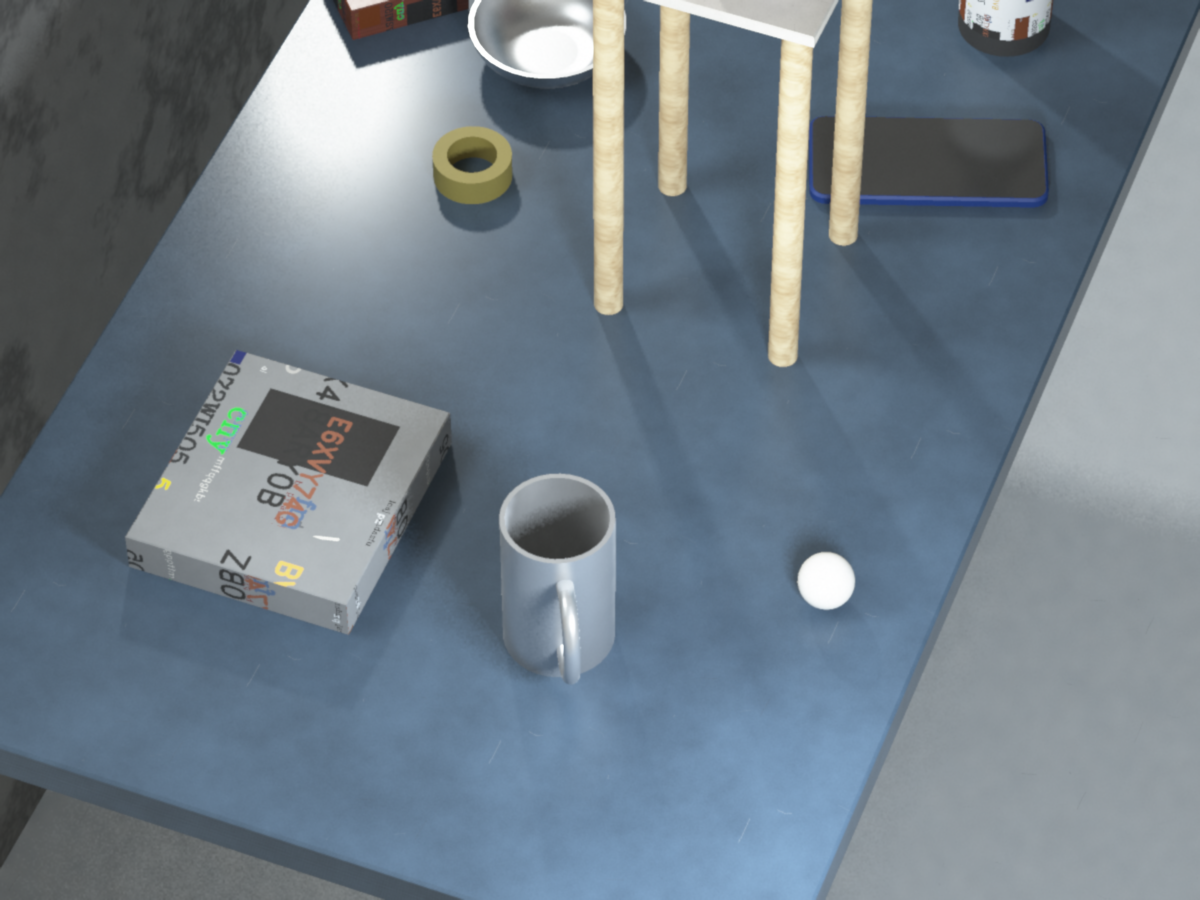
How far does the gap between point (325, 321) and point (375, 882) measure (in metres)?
0.413

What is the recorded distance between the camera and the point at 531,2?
2845 mm

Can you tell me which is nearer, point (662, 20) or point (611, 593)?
point (611, 593)

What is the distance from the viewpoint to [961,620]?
138.77 inches

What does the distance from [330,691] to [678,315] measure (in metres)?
0.355

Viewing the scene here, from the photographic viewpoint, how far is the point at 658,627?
2524 millimetres

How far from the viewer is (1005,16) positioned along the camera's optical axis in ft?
9.190

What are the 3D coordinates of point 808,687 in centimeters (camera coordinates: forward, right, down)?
(249.6, 12.0, 13.7)

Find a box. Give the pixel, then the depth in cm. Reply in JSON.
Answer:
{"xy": [290, 491], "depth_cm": 255.3}

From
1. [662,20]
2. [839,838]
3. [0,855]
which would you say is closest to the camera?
[839,838]

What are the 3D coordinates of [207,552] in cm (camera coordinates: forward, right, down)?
(252.3, -22.9, 6.0)

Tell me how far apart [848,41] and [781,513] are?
11.21 inches

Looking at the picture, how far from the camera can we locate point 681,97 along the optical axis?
268.3cm

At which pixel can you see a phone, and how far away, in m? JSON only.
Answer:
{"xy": [939, 161], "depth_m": 2.756}

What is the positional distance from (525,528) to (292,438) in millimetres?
177

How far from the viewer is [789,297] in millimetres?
2607

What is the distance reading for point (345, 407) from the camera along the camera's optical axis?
2595mm

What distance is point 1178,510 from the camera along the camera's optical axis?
3.599 metres

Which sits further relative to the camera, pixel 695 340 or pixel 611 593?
pixel 695 340
